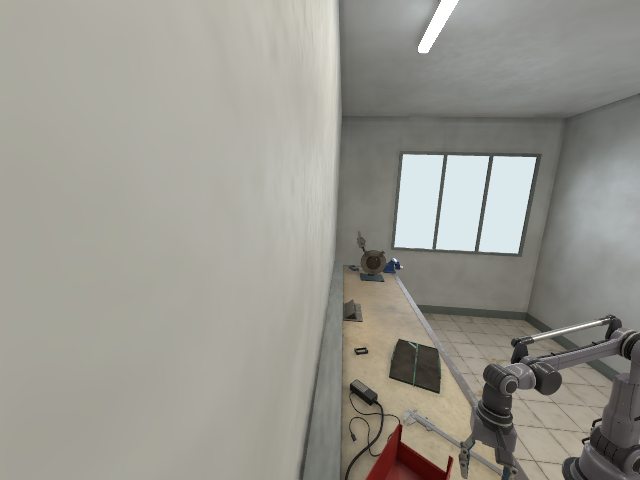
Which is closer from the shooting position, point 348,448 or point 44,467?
point 44,467

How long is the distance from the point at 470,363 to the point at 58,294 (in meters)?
3.25

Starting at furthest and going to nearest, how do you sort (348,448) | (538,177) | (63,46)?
(538,177), (348,448), (63,46)

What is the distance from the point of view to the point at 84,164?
0.260 ft

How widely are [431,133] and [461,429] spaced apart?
325.6 cm

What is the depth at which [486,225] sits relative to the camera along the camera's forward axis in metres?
3.35

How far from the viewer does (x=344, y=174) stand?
340.8cm

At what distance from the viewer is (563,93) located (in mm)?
2352

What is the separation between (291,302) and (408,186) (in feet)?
10.75

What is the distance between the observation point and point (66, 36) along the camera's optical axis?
7.2 cm

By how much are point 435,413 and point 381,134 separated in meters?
3.13

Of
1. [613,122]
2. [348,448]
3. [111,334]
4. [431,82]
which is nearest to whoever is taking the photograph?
[111,334]

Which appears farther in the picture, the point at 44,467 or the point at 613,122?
the point at 613,122

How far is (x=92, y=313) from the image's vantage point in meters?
0.08

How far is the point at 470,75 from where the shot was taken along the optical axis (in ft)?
6.79

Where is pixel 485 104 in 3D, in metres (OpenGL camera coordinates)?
(1.807, 1.479, -2.696)

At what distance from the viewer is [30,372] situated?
0.07 meters

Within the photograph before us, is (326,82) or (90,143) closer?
(90,143)

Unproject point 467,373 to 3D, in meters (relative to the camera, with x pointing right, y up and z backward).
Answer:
(1.449, -1.311, -2.425)

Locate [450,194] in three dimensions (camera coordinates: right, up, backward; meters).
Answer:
(1.754, 0.611, -3.318)

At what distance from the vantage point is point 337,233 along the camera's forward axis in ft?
11.71

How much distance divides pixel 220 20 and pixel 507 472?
2.896 feet

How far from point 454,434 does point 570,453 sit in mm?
1713
